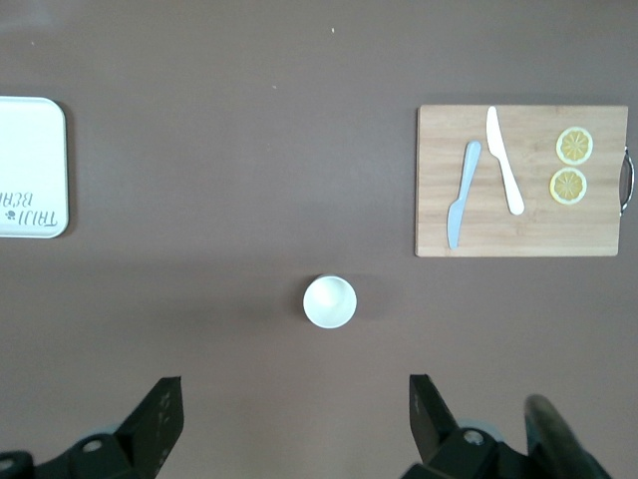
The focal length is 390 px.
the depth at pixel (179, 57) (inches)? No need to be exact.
24 inches
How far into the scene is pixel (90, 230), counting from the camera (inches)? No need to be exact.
25 inches
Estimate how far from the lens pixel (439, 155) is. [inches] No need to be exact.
24 inches
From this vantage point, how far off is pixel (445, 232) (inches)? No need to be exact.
24 inches
